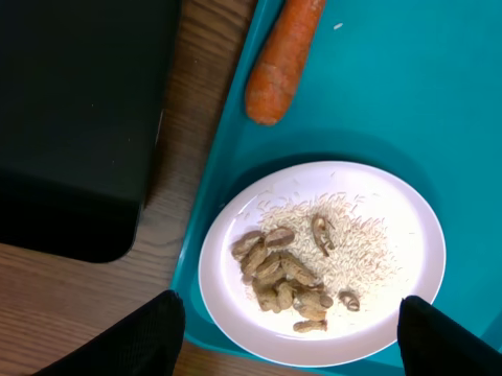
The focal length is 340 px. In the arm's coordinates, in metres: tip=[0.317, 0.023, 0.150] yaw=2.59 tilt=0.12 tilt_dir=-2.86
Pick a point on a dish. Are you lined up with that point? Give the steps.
Dish: pixel (309, 182)
Where the gripper would land: (274, 159)
Offset right in the picture ≈ 0.024 m
Offset up in the picture ≈ -0.016 m
Picture right, in the arm's axes = (cos(yaw), sin(yaw)) = (cos(2.59), sin(2.59)) = (-0.852, 0.524)
Picture up, in the arm's axes = (-sin(yaw), cos(yaw)) = (-0.524, -0.852)
Move = offset right × picture right + offset up × picture up = 0.024 × (-0.852, 0.524) + (-0.016) × (-0.524, -0.852) = (-0.012, 0.026) m
New position = tip + move = (0.317, 0.023) + (-0.012, 0.026) = (0.305, 0.049) m
Length of the move = √((-0.012)² + 0.026²) = 0.029 m
Lined up (within 0.02 m)? 0.029 ≥ 0.02, so no
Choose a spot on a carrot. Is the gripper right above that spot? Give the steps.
Carrot: pixel (274, 81)
Where the gripper would land: (274, 159)
Offset right in the picture ≈ -0.001 m
Offset up in the picture ≈ 0.052 m
Picture right, in the arm's axes = (cos(yaw), sin(yaw)) = (cos(2.59), sin(2.59)) = (-0.852, 0.524)
Picture up, in the arm's axes = (-sin(yaw), cos(yaw)) = (-0.524, -0.852)
Move = offset right × picture right + offset up × picture up = -0.001 × (-0.852, 0.524) + 0.052 × (-0.524, -0.852) = (-0.026, -0.045) m
New position = tip + move = (0.317, 0.023) + (-0.026, -0.045) = (0.291, -0.022) m
Length of the move = √((-0.026)² + (-0.045)²) = 0.052 m
Lined up (within 0.02 m)? 0.052 ≥ 0.02, so no
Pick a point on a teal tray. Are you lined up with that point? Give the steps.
Teal tray: pixel (436, 99)
Where the gripper would land: (274, 159)
Offset right in the picture ≈ 0.109 m
Offset up in the picture ≈ 0.040 m
Picture right, in the arm's axes = (cos(yaw), sin(yaw)) = (cos(2.59), sin(2.59)) = (-0.852, 0.524)
Picture up, in the arm's axes = (-sin(yaw), cos(yaw)) = (-0.524, -0.852)
Move = offset right × picture right + offset up × picture up = 0.109 × (-0.852, 0.524) + 0.040 × (-0.524, -0.852) = (-0.114, 0.023) m
New position = tip + move = (0.317, 0.023) + (-0.114, 0.023) = (0.203, 0.046) m
Length of the move = √((-0.114)² + 0.023²) = 0.116 m
Lined up (within 0.02 m)? 0.116 ≥ 0.02, so no
